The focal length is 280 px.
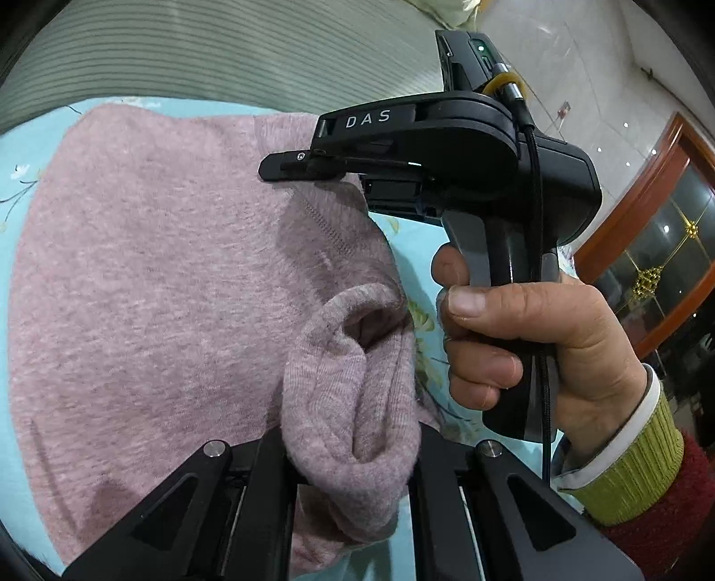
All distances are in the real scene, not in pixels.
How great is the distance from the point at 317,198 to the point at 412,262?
0.107 m

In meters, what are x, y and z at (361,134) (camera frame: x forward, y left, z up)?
(0.097, -0.004, 0.067)

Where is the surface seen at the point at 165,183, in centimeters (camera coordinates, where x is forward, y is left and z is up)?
(12.8, 11.3, 7.0)

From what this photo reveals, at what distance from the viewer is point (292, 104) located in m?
0.304

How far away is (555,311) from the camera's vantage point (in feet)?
0.252

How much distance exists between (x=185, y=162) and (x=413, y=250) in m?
0.196

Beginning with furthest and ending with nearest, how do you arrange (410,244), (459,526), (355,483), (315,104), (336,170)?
1. (315,104)
2. (410,244)
3. (336,170)
4. (355,483)
5. (459,526)

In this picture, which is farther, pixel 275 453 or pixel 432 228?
pixel 432 228

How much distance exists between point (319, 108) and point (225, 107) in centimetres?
14.1

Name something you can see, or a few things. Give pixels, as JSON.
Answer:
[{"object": "pink sweater", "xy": [148, 277]}]

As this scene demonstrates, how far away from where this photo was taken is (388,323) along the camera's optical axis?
114mm

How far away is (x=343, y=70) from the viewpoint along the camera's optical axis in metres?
0.300

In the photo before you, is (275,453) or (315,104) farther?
(315,104)

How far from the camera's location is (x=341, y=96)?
330mm

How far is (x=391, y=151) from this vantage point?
0.328ft

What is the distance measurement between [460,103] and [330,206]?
93 mm

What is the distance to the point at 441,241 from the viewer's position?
10.41 inches

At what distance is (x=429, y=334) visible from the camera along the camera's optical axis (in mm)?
190
